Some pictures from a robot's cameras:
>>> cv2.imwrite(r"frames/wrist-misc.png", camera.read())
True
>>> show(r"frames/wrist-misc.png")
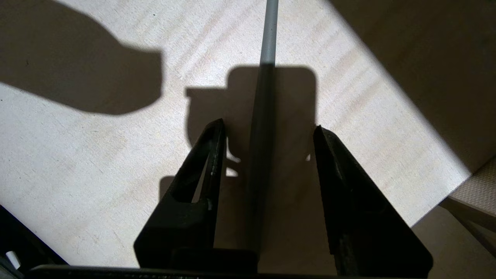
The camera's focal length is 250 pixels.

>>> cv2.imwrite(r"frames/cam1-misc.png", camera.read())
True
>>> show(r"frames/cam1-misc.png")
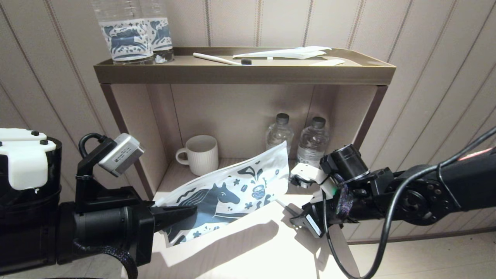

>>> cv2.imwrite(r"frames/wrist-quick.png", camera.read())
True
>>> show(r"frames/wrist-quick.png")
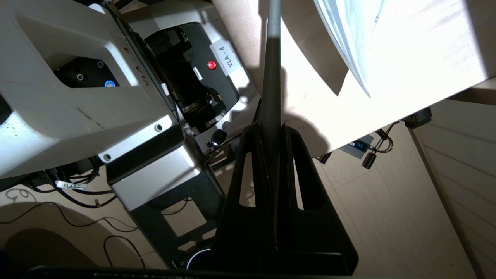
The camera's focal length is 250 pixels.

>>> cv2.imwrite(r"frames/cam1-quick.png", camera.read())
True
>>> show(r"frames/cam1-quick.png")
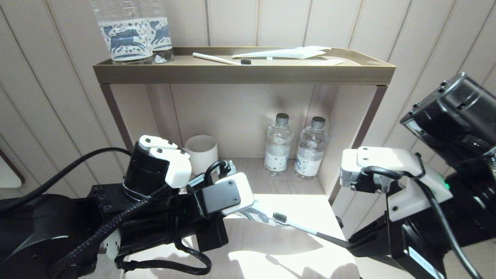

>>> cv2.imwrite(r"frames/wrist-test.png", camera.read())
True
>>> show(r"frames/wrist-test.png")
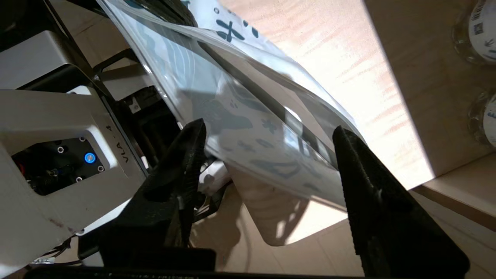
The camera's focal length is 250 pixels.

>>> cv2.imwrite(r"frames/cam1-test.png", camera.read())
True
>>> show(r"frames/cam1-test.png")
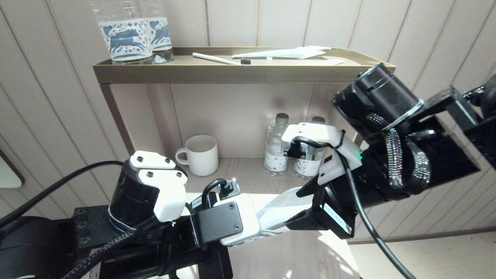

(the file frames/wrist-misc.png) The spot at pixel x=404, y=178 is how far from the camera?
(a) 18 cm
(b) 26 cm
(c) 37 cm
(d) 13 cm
d
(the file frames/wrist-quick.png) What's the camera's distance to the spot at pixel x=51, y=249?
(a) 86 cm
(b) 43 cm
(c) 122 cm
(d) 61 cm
c
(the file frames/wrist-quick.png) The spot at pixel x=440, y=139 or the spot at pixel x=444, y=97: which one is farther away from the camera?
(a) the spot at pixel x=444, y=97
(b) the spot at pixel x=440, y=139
b
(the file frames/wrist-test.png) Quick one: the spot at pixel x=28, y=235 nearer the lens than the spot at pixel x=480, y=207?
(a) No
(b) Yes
b
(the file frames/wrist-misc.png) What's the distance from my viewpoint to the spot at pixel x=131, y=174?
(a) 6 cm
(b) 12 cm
b
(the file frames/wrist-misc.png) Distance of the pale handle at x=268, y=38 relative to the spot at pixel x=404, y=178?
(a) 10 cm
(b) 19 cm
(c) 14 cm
a
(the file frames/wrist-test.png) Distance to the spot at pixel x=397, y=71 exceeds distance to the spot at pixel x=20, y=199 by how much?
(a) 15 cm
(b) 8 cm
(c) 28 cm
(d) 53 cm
b
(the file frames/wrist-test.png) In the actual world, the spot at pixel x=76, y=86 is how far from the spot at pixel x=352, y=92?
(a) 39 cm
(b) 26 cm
a
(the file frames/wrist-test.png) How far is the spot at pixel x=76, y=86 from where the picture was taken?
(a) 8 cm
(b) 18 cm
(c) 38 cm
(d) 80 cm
c
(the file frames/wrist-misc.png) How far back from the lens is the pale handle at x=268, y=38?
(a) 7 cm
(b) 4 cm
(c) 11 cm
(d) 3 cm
c
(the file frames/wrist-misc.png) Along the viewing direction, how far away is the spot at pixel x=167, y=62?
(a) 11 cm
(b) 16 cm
a
